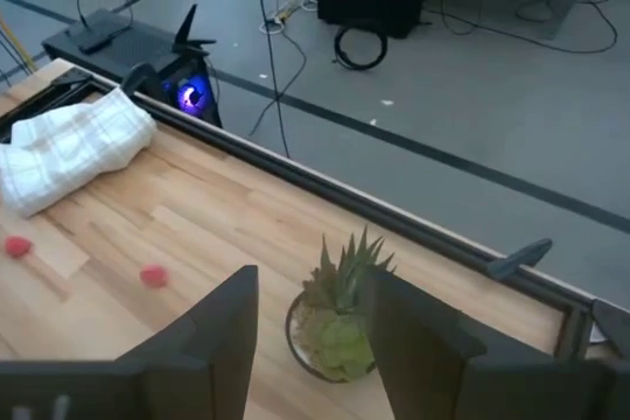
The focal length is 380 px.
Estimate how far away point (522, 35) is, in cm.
223.0
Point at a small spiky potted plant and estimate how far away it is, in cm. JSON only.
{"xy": [324, 328], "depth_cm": 35.8}
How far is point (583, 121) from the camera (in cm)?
178.9
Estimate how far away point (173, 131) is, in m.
0.66
